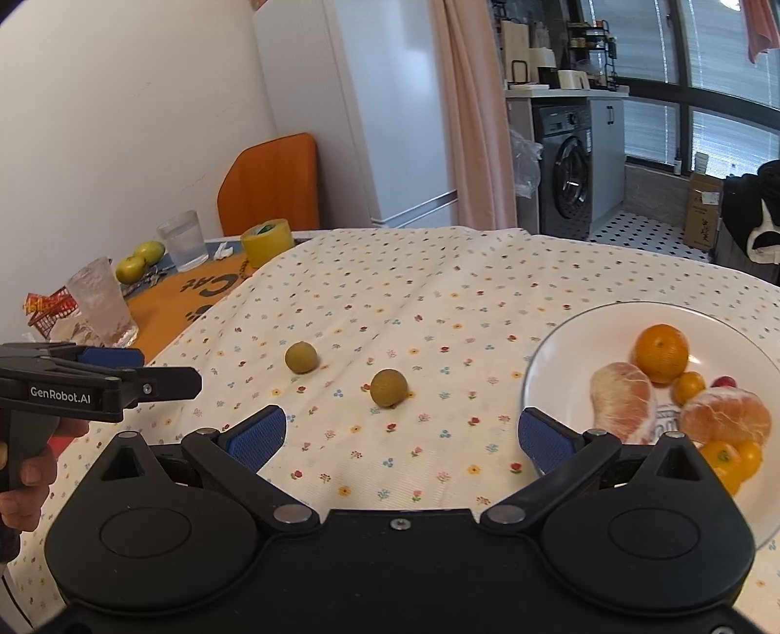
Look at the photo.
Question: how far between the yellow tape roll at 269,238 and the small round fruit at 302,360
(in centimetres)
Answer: About 28.1cm.

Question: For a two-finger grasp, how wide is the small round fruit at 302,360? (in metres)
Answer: Best guess: 0.028m.

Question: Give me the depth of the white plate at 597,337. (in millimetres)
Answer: 236mm from the camera.

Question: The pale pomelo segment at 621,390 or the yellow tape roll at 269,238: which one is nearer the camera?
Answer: Closer: the pale pomelo segment

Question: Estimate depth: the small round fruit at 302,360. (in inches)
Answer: That's 11.6in.

